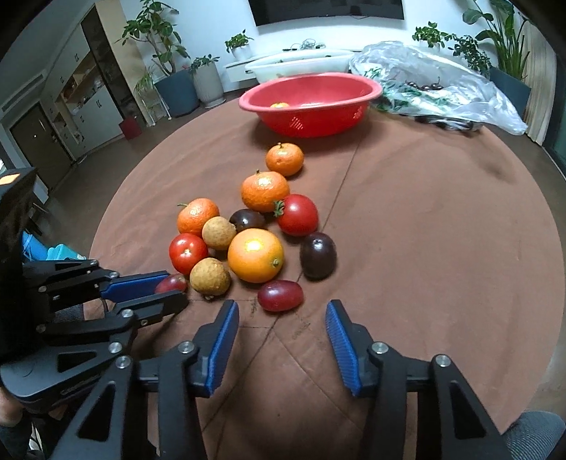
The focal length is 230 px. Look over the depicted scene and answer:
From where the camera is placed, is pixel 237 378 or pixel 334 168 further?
pixel 334 168

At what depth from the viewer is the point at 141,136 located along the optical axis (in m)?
2.223

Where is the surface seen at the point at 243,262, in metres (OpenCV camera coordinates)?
(-0.025, 0.020, 0.135)

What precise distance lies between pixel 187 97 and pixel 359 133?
2.449 m

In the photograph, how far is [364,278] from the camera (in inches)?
5.46

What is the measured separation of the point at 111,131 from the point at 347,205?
12.911 ft

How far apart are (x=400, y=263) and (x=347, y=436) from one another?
0.380 feet

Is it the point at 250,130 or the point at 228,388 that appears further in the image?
the point at 250,130

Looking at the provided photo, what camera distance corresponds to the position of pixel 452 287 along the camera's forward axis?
0.386 feet

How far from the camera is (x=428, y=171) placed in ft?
0.638

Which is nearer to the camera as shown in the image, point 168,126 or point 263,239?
point 263,239

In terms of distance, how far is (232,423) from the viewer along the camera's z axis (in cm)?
9.2

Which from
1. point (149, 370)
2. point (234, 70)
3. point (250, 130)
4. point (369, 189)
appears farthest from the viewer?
point (234, 70)

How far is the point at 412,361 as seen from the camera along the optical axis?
6.7 cm

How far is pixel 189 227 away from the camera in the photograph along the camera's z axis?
169mm

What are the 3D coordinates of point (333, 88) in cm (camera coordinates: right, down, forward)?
(8.3, -23.5, 31.1)

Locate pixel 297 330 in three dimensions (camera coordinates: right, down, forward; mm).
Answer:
(9, 60, 125)

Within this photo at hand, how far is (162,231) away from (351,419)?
23.2 cm

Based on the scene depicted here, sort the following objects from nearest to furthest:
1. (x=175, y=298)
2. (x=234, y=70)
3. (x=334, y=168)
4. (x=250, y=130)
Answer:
(x=175, y=298)
(x=334, y=168)
(x=250, y=130)
(x=234, y=70)

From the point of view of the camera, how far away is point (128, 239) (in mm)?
219

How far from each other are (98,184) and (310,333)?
8.324 ft

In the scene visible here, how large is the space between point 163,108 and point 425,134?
293.1 cm

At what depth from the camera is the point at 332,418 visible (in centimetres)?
8.7
